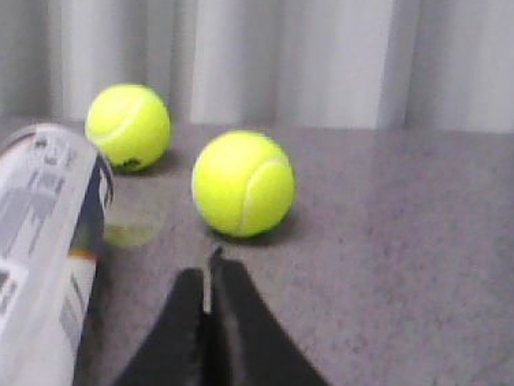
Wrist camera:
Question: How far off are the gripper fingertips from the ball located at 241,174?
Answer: 298mm

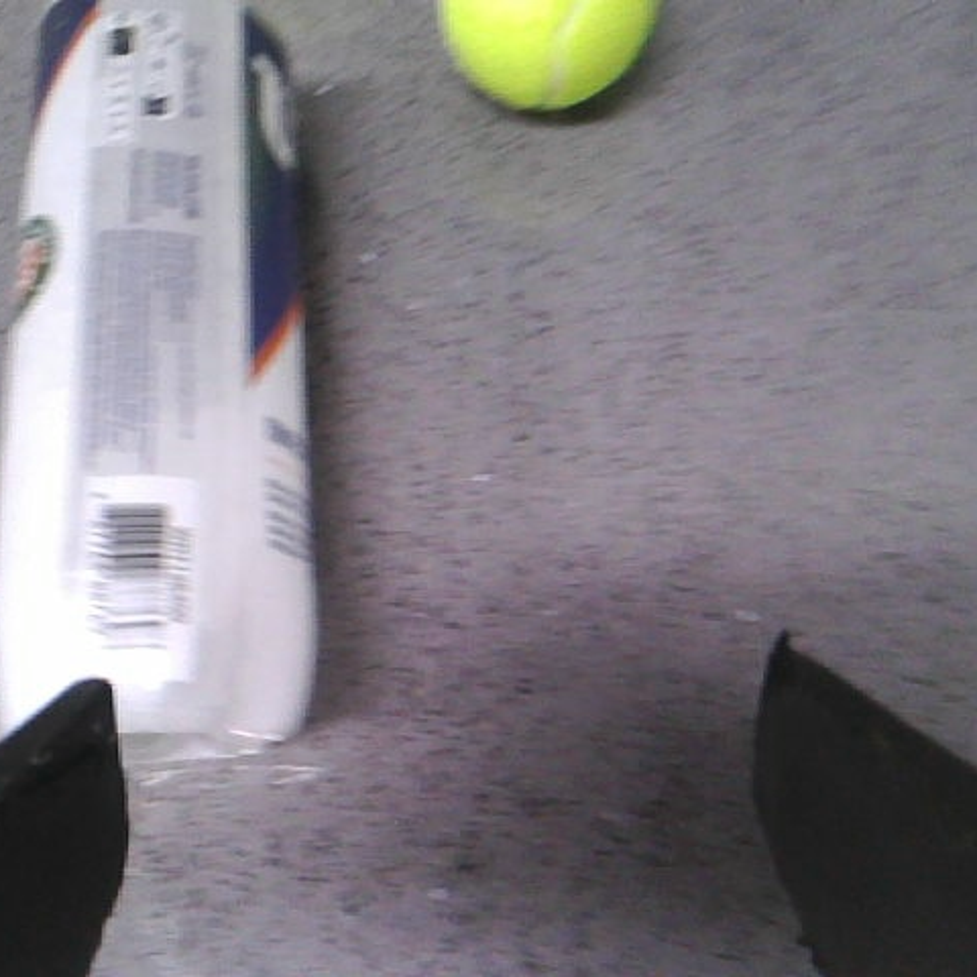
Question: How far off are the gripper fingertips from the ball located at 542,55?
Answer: 246mm

